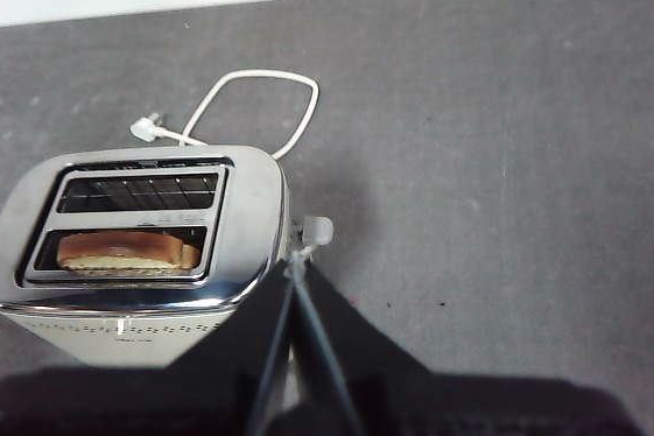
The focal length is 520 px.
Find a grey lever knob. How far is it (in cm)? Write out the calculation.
Location: (317, 230)
Endpoints: (317, 217), (317, 246)
Size in pixels = 246 − 217 = 29 px
True size ≈ 2.6 cm
Depth = focal length × true size ÷ size in pixels = 520 × 2.6 ÷ 29 = 46.6 cm
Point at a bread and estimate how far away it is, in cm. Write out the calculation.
Location: (128, 252)
Endpoints: (57, 251), (198, 251)
Size in pixels = 198 − 57 = 141 px
True size ≈ 9.9 cm
Depth = focal length × true size ÷ size in pixels = 520 × 9.9 ÷ 141 = 36.5 cm
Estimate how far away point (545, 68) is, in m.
0.674
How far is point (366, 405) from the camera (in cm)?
6.5
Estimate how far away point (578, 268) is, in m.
0.521
